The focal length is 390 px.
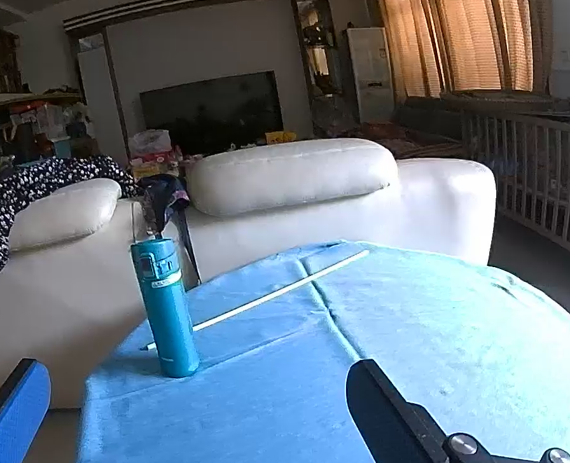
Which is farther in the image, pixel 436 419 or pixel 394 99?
pixel 394 99

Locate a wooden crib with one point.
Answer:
(558, 175)

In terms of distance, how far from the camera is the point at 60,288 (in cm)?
90.5

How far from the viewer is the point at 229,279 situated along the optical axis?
89.1 centimetres

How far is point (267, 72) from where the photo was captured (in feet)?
15.365

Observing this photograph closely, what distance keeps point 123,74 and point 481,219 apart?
182.16 inches

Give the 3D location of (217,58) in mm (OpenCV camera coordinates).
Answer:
(-759, -2205, 4579)

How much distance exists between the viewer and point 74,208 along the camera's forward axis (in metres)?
0.869

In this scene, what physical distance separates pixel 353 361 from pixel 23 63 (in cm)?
540.1

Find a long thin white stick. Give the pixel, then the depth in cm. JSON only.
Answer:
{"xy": [259, 300], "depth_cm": 78.6}

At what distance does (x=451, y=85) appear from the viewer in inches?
137.51

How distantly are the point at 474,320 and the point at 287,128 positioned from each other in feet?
14.922

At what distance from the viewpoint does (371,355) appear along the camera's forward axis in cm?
59.5

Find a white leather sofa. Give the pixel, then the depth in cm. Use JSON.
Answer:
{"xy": [259, 214], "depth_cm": 95.5}

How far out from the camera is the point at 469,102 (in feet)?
7.912

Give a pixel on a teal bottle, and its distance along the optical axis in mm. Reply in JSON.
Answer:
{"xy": [165, 309], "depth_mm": 535}

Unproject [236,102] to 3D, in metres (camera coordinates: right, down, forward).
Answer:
(-0.554, -1.616, 4.666)

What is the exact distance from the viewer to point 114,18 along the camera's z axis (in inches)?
159.46

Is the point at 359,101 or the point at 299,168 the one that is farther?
the point at 359,101

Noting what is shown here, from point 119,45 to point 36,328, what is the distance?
4.490 metres

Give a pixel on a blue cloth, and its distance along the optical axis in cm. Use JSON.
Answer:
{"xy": [323, 455], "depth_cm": 41.6}

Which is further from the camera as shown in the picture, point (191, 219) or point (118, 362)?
point (191, 219)
